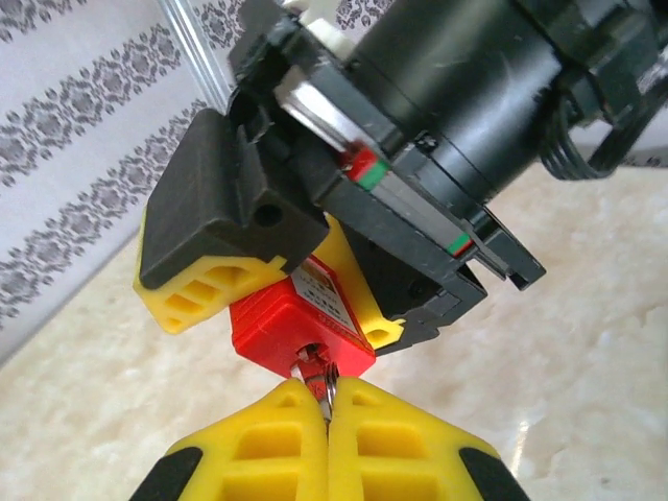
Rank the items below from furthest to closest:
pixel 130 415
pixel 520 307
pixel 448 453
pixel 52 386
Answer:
1. pixel 52 386
2. pixel 130 415
3. pixel 520 307
4. pixel 448 453

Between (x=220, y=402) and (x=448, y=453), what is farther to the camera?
(x=220, y=402)

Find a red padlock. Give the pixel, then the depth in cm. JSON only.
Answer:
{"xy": [273, 332], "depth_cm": 10.0}

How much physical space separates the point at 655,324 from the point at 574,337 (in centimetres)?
6.4

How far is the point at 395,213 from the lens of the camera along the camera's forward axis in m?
0.090

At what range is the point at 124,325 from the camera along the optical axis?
0.533 meters

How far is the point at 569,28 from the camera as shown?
0.077m

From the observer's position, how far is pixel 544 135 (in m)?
0.091

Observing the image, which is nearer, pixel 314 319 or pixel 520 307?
pixel 314 319

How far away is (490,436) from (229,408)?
0.784 ft

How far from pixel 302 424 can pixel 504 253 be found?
0.073 m

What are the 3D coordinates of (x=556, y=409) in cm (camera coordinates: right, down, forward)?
(18.0, 12.2, 31.8)

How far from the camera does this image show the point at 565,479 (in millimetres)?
285

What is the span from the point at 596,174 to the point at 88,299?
654 millimetres

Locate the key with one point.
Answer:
[315,381]

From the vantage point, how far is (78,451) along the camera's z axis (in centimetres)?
41.8

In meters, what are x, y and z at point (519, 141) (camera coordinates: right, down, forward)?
(0.043, -0.025, 0.092)

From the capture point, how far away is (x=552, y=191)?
1.575ft

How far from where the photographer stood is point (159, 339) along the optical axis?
0.496 m
